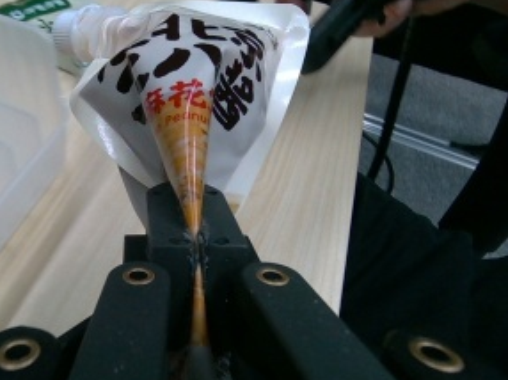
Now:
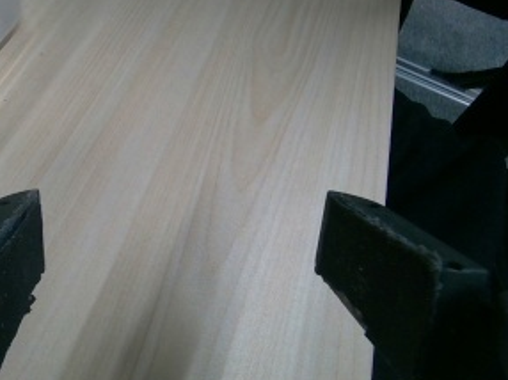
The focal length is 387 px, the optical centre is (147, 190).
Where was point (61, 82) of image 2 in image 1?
[93, 210]
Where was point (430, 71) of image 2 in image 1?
[450, 144]
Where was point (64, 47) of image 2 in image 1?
[96, 182]
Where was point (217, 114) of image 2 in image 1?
hidden
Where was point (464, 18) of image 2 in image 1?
[480, 92]
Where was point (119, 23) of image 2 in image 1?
hidden
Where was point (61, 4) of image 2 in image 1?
[94, 148]
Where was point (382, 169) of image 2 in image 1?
[339, 273]
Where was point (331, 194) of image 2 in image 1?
hidden
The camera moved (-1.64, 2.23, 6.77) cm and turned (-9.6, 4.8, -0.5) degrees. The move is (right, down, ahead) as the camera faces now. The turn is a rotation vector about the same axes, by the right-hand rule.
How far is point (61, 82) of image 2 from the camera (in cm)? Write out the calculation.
In image 1: (93, 210)
Lens distortion: small
Without the rotation = (93, 210) rotated by (9.6, -4.8, 0.5) degrees = (59, 144)
Shift in y = 144 - 82 = 62 px
Pixels from centre = 144 - 190 = -46 px
Depth = (focal length · move down - pixels from centre · move ahead) / shift = (387 · 2.23 - (-46) · 6.77) / 62 = (863.01 - (-311.42)) / 62 = 1174.43 / 62 = 18.9 cm
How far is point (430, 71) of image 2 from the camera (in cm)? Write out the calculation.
In image 1: (450, 144)
Lens distortion: small
Without the rotation = (450, 144) rotated by (9.6, -4.8, 0.5) degrees = (410, 84)
Shift in x = 410 - 430 = -20 px
Pixels from centre = 410 - 147 = 263 px
Depth = (focal length · move right - pixels from centre · move ahead) / shift = (387 · (-1.64) - 263 · 6.77) / (-20) = (-634.68 - 1780.51) / (-20) = -2415.19 / (-20) = 120.8 cm
